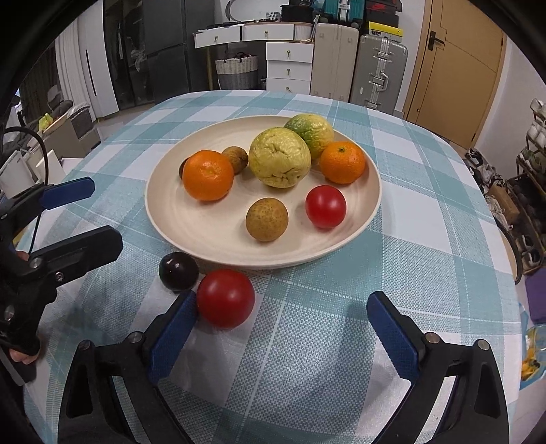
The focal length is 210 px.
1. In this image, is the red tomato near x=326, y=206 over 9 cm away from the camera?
Yes
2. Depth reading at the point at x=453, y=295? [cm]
12.1 cm
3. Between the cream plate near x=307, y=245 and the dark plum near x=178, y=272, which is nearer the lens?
The dark plum
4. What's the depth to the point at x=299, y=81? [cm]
125.1 cm
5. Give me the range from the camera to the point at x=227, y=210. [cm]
15.9 cm
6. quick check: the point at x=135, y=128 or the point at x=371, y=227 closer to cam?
The point at x=371, y=227
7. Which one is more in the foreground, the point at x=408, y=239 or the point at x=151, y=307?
The point at x=151, y=307
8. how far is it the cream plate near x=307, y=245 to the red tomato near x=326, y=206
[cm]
2.9 cm
